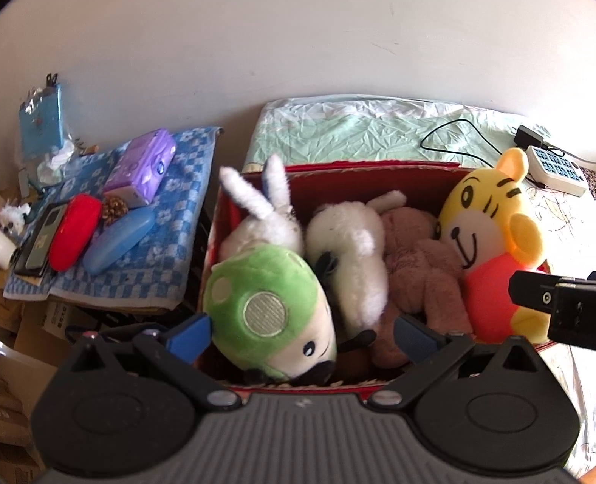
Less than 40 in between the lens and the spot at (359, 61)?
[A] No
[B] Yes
[B]

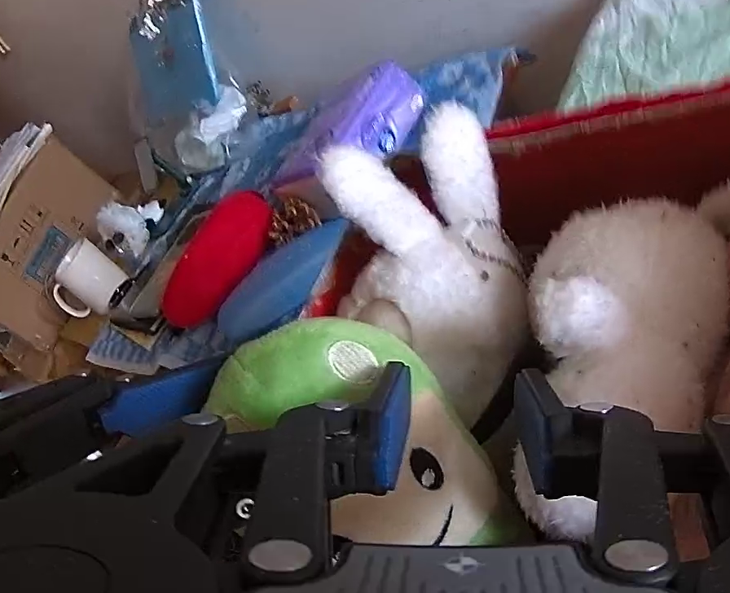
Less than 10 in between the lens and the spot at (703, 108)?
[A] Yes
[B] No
[A]

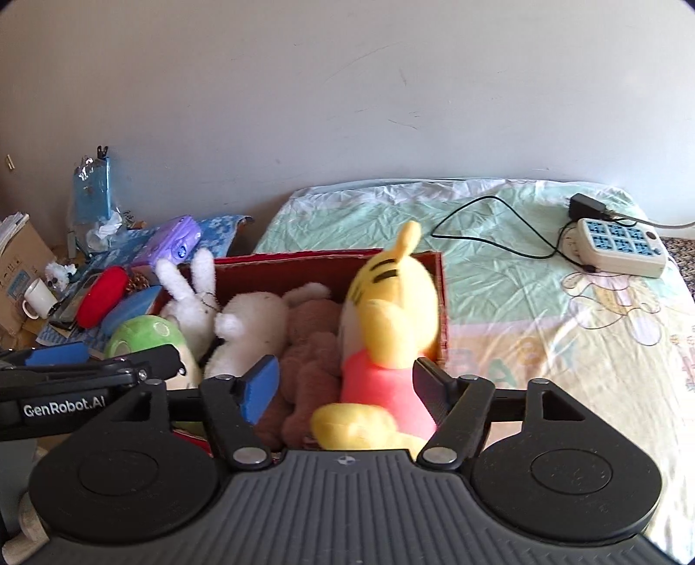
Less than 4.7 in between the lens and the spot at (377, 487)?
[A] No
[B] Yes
[B]

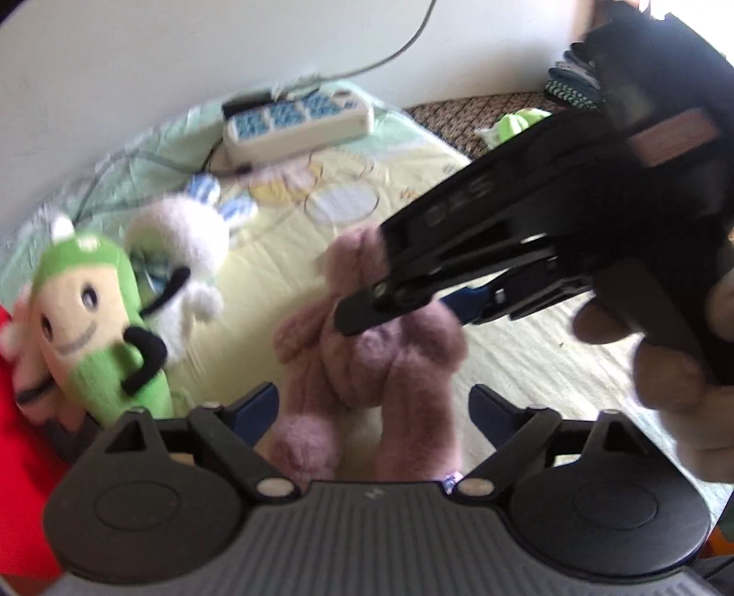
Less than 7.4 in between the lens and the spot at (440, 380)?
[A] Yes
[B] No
[A]

